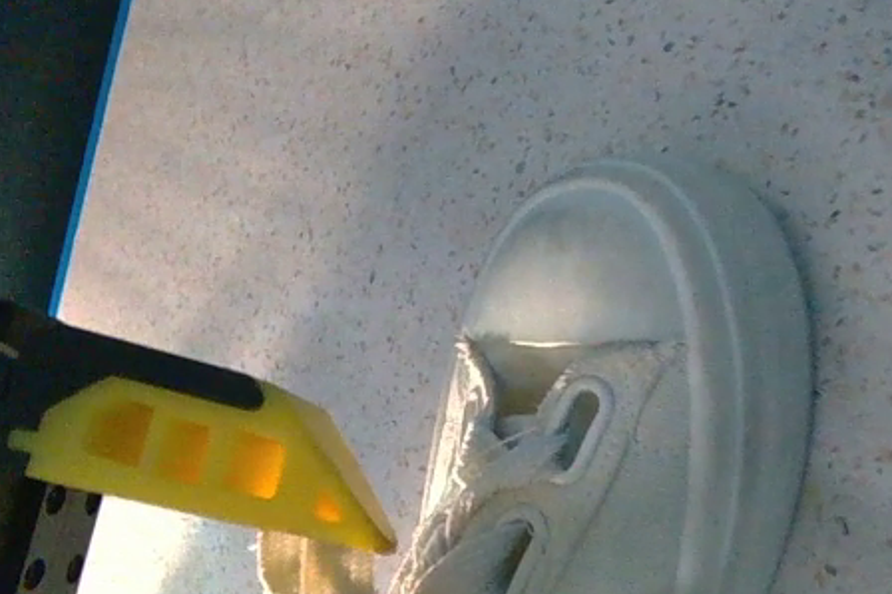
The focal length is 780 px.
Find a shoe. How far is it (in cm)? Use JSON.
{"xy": [618, 457], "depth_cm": 16.4}
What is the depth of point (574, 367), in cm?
17.0
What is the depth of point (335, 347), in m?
0.333
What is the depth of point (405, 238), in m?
0.308
